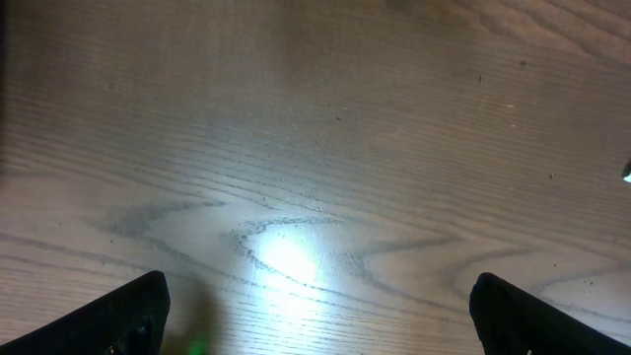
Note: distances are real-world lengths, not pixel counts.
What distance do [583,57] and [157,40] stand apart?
1.146 ft

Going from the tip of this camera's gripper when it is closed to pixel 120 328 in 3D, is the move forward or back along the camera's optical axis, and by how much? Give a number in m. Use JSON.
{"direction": "back", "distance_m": 0.018}

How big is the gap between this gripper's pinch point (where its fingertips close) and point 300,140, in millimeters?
188

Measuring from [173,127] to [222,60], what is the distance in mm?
68

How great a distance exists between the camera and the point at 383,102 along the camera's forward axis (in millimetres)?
267

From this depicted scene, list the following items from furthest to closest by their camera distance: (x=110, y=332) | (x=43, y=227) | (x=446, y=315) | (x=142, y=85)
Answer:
1. (x=446, y=315)
2. (x=43, y=227)
3. (x=142, y=85)
4. (x=110, y=332)

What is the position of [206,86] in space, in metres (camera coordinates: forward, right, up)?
(0.255, -0.089, 0.073)

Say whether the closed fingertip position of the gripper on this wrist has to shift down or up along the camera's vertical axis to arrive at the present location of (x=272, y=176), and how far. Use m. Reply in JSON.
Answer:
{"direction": "up", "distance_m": 0.036}

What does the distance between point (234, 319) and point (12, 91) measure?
0.267 meters

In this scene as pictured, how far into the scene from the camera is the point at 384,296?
1.036ft

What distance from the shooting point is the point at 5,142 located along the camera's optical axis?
25.6 cm

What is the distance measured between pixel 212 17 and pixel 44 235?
0.238 m

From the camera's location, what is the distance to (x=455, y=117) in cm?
27.5

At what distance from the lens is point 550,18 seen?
0.850 ft

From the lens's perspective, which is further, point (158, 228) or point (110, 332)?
point (158, 228)

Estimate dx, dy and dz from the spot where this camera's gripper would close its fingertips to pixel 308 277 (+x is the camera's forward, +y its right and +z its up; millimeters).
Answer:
(210, -9, -61)

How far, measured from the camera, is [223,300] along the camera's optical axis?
306 millimetres

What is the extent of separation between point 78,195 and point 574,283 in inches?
18.94

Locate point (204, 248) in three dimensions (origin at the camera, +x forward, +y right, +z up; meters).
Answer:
(0.291, -0.104, -0.063)

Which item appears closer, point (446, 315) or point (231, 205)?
point (231, 205)

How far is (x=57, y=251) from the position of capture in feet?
0.929

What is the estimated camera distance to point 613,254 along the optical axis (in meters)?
0.320

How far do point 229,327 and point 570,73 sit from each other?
0.388 m

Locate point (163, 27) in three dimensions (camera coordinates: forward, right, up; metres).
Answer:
(0.242, -0.118, 0.115)

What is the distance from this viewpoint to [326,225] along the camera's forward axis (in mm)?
293

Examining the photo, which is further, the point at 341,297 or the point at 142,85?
the point at 341,297

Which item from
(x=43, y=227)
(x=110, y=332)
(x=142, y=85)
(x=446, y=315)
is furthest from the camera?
(x=446, y=315)
